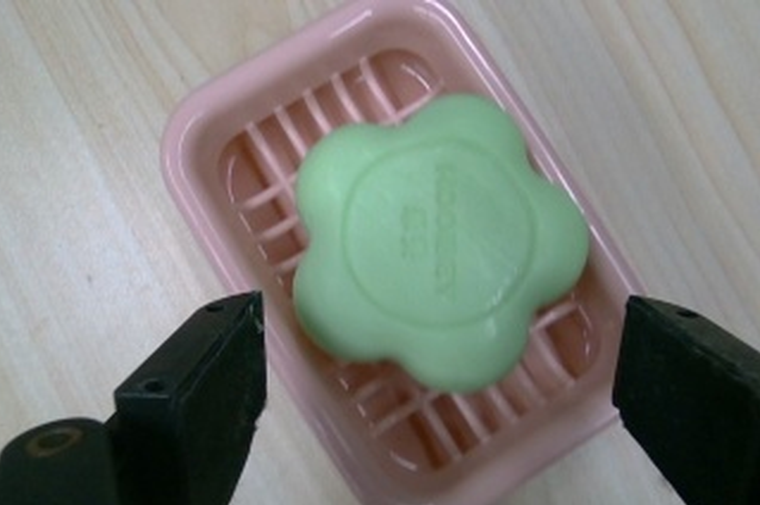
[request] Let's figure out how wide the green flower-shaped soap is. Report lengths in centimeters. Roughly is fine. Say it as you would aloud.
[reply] Six centimetres
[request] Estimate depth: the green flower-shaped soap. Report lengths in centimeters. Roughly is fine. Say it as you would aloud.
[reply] Eleven centimetres
